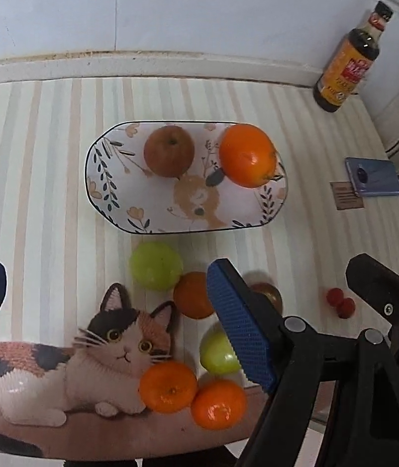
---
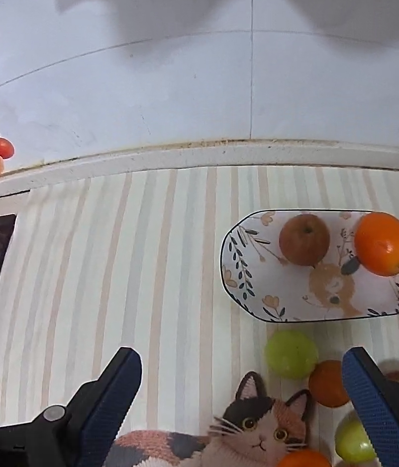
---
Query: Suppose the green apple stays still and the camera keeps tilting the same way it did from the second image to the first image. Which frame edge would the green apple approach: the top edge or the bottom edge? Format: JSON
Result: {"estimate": "the top edge"}
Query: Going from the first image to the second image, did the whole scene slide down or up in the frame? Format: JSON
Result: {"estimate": "down"}
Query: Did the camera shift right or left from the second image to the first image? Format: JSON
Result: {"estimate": "right"}
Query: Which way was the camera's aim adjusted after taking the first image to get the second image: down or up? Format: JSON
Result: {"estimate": "up"}
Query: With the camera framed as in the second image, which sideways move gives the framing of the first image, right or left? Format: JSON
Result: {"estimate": "right"}
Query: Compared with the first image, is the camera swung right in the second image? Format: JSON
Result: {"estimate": "no"}
